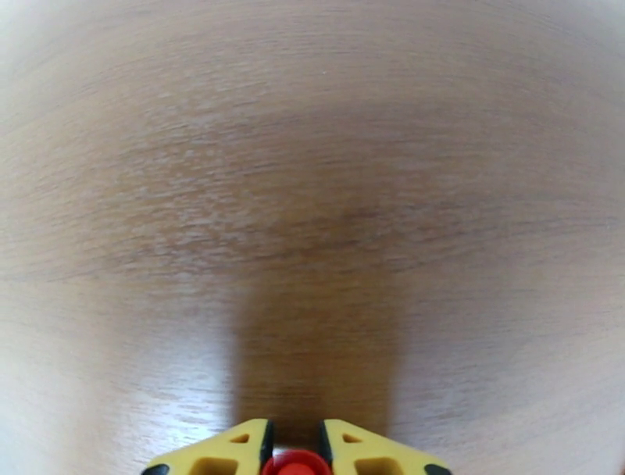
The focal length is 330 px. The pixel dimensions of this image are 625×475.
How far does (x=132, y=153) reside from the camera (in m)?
0.084

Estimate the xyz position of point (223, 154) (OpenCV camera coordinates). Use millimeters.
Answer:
(-22, -28, 83)

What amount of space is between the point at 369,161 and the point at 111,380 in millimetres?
108

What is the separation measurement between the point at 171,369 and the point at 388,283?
0.069 m

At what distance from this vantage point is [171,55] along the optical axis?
0.261ft

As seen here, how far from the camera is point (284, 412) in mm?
91

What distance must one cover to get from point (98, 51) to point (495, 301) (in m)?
0.157

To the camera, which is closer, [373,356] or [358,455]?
[358,455]

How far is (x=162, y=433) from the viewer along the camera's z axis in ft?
0.310

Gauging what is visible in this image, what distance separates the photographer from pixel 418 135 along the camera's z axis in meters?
0.080

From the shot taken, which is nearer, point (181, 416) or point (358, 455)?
point (358, 455)

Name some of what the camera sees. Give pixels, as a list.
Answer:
- red cap [295, 467]

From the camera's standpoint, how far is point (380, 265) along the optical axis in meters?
0.084

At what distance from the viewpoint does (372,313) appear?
0.086 meters

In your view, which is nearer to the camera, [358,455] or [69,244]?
[358,455]

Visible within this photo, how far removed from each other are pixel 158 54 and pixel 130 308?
0.081 meters

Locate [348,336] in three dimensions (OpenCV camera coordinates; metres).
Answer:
(0.012, 0.020, 0.087)

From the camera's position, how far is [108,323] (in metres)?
0.091
